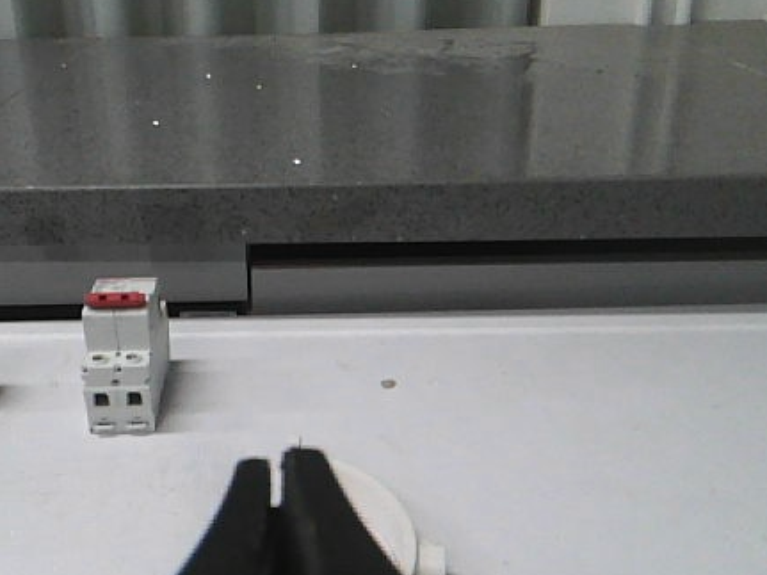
For a person standing where the camera is and facing the same way, which hand, left or right, is farther from the white boxy breaker at pixel (125, 312)? Return JSON.

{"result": "right"}

Would the right arm have the shorter reach to the white boxy breaker at pixel (125, 312), if arms stood at the photo's left and right edges? Return JSON.

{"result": "no"}

